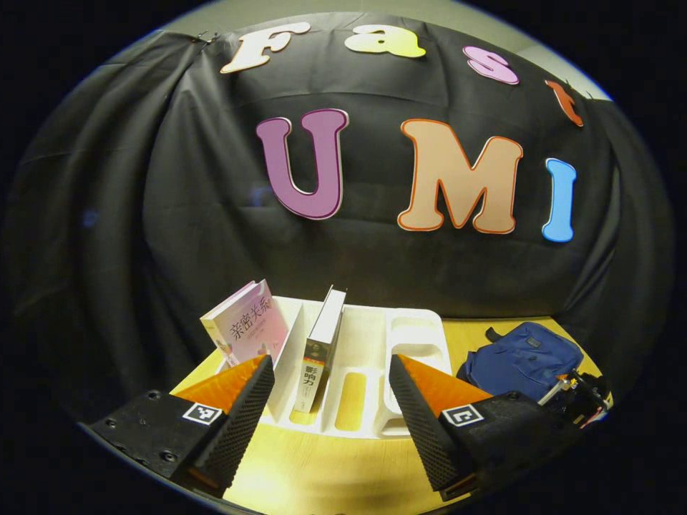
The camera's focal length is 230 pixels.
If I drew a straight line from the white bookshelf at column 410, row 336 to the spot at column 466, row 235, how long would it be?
They're about 340 mm apart.
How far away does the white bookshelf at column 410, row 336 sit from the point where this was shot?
Maybe 354 mm.
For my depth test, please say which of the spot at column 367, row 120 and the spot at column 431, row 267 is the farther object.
The spot at column 431, row 267, it's more distant.
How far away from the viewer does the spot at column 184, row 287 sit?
Estimated at 584 mm.
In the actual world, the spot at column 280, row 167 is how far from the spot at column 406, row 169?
They're about 298 mm apart.
